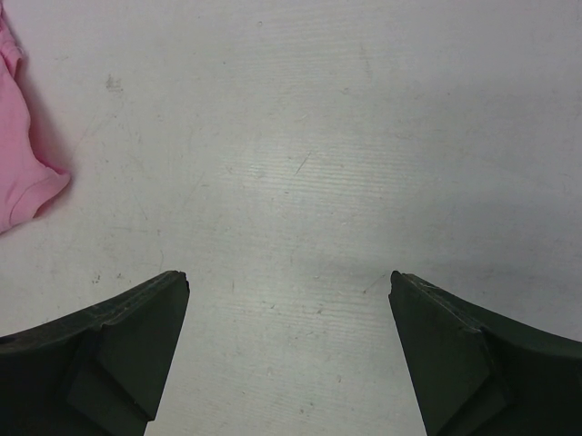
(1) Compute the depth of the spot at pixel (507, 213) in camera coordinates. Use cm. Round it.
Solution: Estimated at 22 centimeters.
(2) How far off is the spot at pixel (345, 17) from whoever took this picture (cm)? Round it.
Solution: The camera is 25 centimeters from the spot at pixel (345, 17).
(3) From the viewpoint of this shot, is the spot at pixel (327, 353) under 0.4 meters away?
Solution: Yes.
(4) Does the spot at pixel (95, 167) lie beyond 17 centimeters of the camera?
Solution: Yes.
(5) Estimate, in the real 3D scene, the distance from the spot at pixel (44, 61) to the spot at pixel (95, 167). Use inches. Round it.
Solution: 5 inches
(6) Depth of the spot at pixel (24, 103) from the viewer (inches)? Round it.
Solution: 13 inches from the camera.
